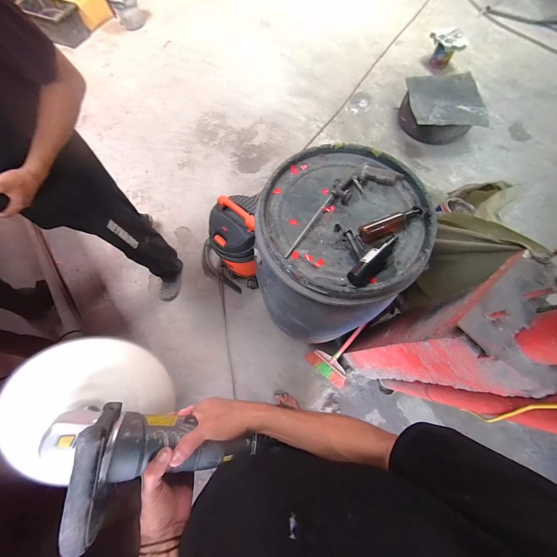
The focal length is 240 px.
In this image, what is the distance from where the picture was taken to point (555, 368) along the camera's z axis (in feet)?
1.329

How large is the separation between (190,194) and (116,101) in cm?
98.1

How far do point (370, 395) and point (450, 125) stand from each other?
1720 millimetres

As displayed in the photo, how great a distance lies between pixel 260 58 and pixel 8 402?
257.0 cm

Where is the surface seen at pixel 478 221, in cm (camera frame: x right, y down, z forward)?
(50.9, -14.5, 61.0)

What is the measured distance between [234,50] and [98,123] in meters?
1.235

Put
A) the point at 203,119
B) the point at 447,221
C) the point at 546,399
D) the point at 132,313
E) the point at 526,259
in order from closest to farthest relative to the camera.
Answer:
1. the point at 546,399
2. the point at 526,259
3. the point at 447,221
4. the point at 132,313
5. the point at 203,119

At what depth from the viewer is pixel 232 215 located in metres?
1.081

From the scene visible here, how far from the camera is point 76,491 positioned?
265 millimetres

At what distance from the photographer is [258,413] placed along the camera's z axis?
0.404m

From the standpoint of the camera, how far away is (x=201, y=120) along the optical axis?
1.840 meters

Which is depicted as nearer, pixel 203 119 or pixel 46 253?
pixel 46 253

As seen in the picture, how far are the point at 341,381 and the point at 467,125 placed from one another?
5.885 ft

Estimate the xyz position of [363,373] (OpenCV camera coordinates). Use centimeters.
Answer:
(40.4, 45.4, 114.4)

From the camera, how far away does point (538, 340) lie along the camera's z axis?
0.389m

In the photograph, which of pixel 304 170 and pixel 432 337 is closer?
pixel 432 337

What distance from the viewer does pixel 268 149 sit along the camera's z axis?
5.872 ft

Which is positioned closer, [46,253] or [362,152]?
[362,152]

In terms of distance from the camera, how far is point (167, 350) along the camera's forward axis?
1386 mm

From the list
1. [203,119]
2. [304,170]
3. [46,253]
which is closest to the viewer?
[304,170]

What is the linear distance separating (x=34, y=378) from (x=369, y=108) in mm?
2327

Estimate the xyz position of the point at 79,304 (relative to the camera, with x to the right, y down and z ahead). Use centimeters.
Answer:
(-117.1, 15.2, 140.7)

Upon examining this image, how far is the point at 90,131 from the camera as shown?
177.1cm
